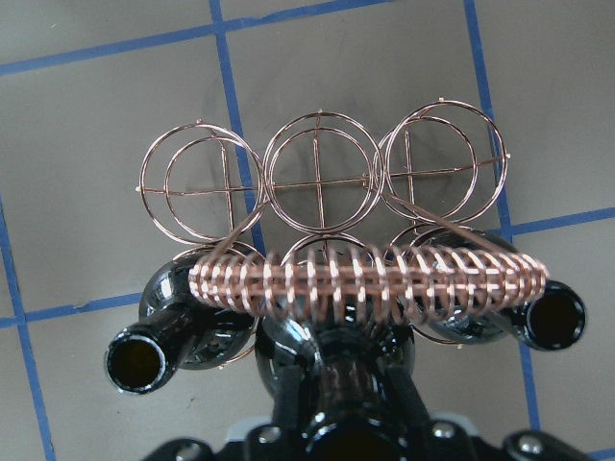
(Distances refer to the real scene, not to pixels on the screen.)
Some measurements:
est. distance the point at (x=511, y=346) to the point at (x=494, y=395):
2.0 inches.
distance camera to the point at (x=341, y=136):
16.5 inches.
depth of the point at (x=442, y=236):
11.4 inches.
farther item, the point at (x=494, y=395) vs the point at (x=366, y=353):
The point at (x=494, y=395).
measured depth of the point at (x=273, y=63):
16.4 inches.
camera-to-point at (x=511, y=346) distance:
17.0 inches.
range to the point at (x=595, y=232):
16.7 inches.
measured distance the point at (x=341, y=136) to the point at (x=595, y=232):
10.2 inches.
